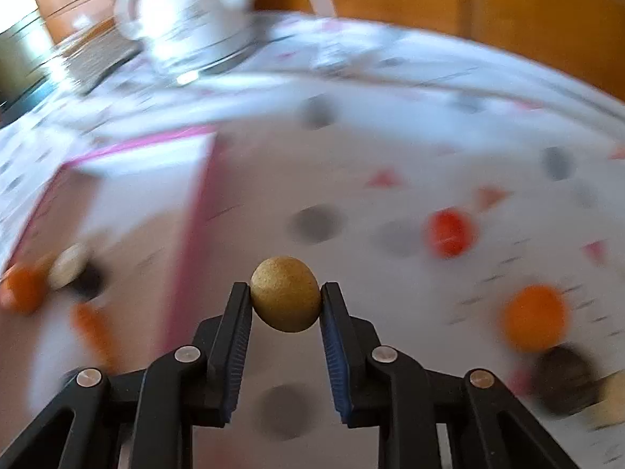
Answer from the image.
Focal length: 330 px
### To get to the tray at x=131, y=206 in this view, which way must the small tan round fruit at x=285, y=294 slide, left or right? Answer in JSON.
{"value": "left"}

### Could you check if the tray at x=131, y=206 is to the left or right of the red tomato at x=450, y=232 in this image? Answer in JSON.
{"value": "left"}

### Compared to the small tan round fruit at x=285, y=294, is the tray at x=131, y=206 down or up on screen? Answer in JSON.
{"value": "up"}

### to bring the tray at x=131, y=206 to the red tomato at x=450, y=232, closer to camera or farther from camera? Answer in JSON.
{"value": "closer"}

